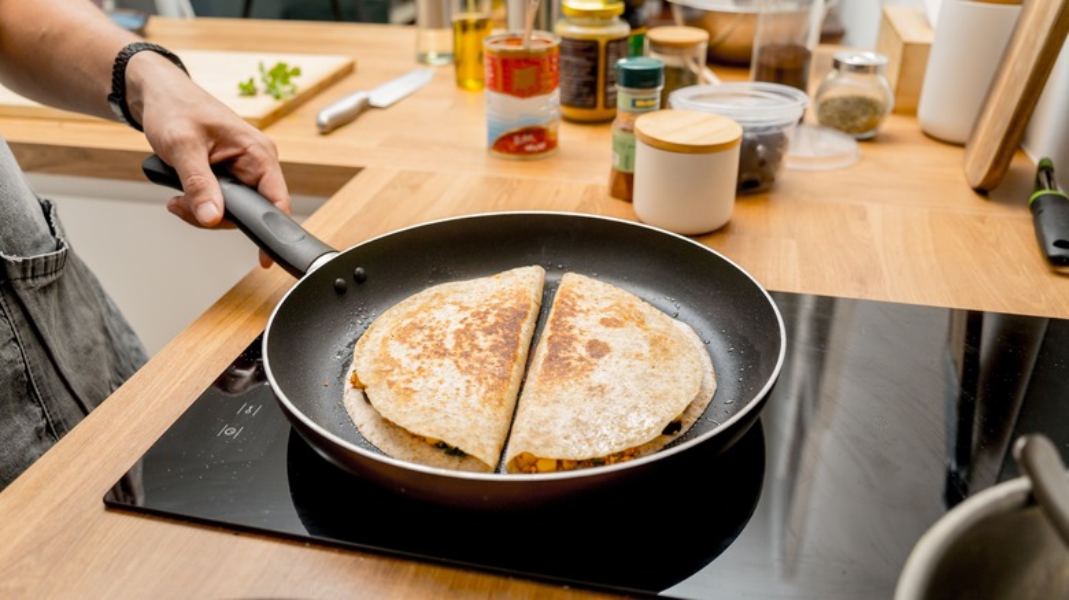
**Question:** The browned tortilla at pixel (609, 377) is how far from the camera?
A. 29 centimeters
B. 134 centimeters
C. 285 centimeters
D. 63 centimeters
**Answer:** D.

**Question:** Compared to 10 centimeters, is the canned food tin at pixel (522, 95) wider?
A. No
B. Yes
**Answer:** A.

**Question:** Looking at the picture, what's the actual width of the browned tortilla at pixel (609, 377)?
A. 5 centimeters
B. 11 centimeters
C. 2 centimeters
**Answer:** B.

**Question:** please estimate depth for the spice jar at pixel (629, 110)
A. 83 centimeters
B. 179 centimeters
C. 388 centimeters
D. 38 centimeters
**Answer:** A.

**Question:** How far does the canned food tin at pixel (522, 95) sit from the clear plastic container at pixel (755, 121)?
A. 52 centimeters
B. 19 centimeters
C. 31 centimeters
**Answer:** B.

